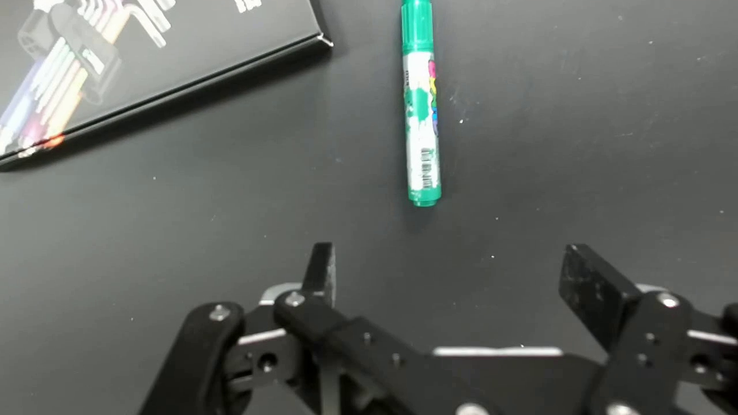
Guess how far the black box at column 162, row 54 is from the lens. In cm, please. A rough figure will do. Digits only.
22
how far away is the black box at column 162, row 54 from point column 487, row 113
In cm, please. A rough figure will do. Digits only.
18
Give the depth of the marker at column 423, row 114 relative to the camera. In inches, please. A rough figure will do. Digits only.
9
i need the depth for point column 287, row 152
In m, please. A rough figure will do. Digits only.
0.26
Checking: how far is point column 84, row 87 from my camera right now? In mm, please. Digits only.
229
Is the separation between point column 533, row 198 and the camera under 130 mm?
no
